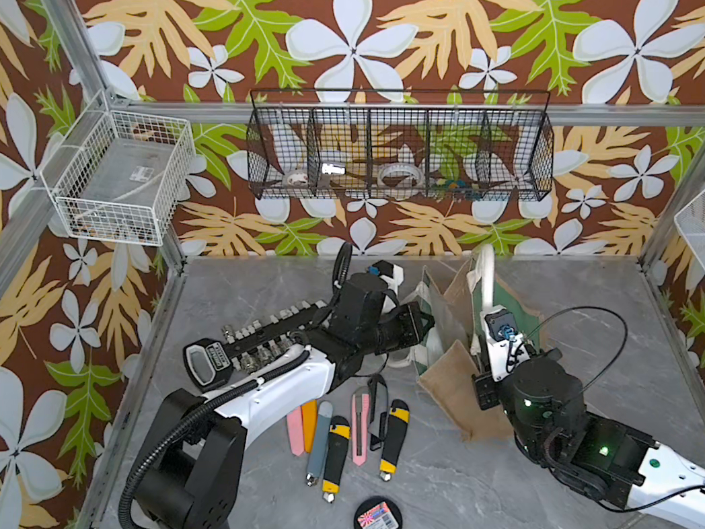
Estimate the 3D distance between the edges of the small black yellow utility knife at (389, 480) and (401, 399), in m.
0.149
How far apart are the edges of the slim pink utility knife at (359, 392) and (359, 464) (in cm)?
13.7
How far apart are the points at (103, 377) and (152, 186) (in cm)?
39.2
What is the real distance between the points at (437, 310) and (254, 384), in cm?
45.4
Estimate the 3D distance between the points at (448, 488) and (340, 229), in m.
0.644
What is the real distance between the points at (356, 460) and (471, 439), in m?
0.214
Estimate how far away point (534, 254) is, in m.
1.270
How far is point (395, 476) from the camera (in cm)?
89.0
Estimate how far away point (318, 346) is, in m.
0.655
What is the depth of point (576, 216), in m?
1.168
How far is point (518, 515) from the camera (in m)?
0.848
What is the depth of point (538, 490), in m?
0.873
